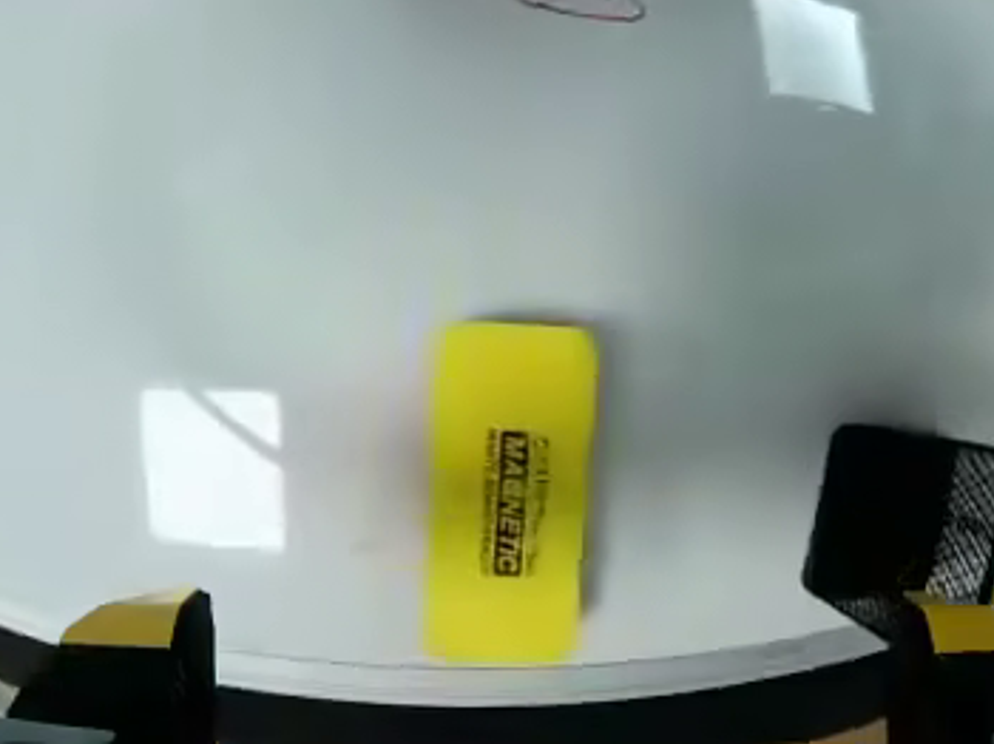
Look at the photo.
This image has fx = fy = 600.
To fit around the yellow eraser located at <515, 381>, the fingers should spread 4.6 cm.
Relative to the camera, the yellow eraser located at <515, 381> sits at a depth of 17.6 cm.
